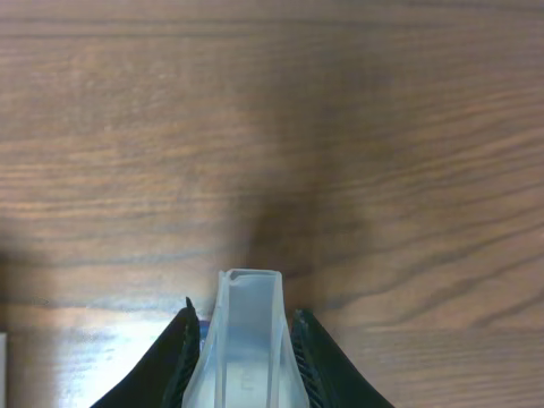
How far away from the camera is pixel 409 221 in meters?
0.23

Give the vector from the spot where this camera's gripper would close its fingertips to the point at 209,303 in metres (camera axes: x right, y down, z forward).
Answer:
(-0.032, 0.027, 0.133)

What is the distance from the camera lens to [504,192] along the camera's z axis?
237 mm

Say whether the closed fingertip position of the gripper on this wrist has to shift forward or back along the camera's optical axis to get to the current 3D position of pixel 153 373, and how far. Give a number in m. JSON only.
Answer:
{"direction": "back", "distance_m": 0.034}

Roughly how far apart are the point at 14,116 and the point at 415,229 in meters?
0.27

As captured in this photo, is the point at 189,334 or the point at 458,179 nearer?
the point at 189,334

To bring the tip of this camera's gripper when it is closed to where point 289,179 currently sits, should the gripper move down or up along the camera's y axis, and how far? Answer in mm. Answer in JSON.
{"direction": "up", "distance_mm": 50}

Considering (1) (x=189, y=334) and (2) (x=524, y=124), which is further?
(2) (x=524, y=124)

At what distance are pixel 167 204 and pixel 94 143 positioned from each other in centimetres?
6.2

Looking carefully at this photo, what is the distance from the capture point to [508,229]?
237 mm

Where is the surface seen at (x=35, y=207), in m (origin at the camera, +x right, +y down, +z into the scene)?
(-0.152, 0.003, 0.225)

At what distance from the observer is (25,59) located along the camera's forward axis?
228 millimetres

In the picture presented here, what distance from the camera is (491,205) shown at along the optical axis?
237 millimetres

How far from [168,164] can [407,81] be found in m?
0.16

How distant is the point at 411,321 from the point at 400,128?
4.71 inches

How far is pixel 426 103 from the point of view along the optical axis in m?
0.24

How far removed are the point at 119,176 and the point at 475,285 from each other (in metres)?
0.23

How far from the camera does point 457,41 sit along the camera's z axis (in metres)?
0.24

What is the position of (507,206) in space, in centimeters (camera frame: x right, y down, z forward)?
(14.5, 0.2, 23.7)

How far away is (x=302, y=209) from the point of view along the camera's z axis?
0.23 metres

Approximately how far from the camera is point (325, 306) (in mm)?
231

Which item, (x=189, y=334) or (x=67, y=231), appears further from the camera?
(x=67, y=231)

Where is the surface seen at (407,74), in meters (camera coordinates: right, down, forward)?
(0.085, -0.082, 0.238)

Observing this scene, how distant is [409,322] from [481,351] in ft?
0.15

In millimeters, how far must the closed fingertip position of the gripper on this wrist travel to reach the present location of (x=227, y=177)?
147
